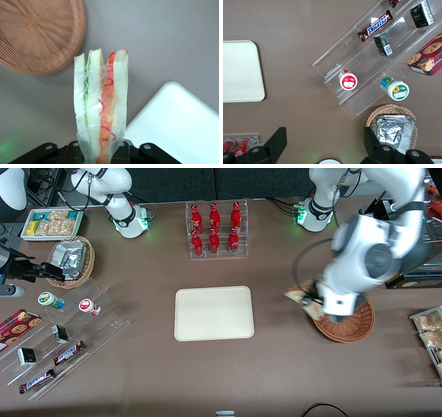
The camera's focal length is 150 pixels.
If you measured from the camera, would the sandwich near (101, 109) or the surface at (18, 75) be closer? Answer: The sandwich near (101, 109) is closest.
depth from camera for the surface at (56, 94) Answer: Estimated at 0.49 m.
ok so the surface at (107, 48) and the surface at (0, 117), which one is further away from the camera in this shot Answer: My answer is the surface at (0, 117).
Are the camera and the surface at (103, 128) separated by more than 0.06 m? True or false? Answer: true
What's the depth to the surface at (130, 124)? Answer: Roughly 0.50 m.
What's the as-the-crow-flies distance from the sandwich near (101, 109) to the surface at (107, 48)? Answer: It's about 0.33 m.
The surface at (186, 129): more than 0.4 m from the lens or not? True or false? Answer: true
